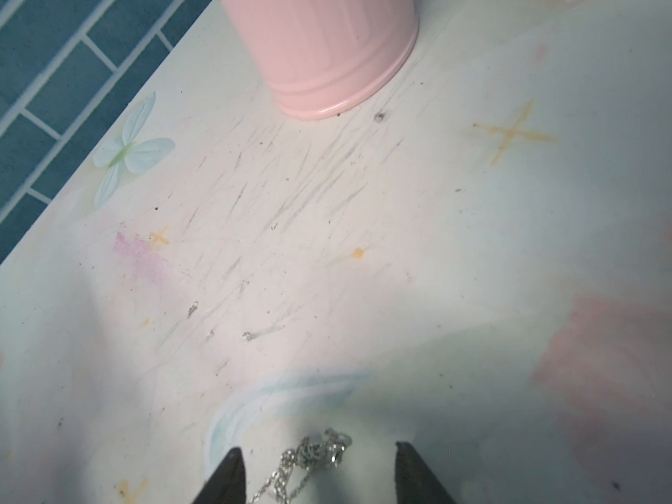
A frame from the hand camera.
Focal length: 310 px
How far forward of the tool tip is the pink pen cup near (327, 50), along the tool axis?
10.7 cm
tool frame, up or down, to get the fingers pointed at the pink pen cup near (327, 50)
up
